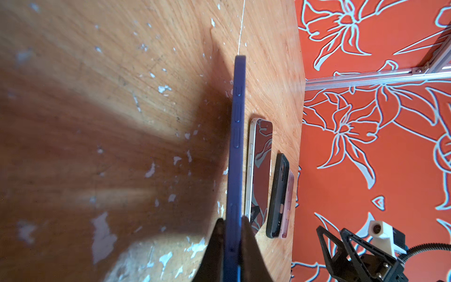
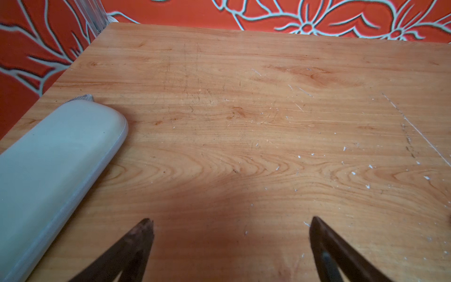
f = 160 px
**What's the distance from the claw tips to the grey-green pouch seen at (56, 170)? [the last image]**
The grey-green pouch seen at (56, 170) is 0.14 m away.

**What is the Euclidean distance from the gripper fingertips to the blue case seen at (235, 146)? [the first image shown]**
My estimate: 0.05 m.

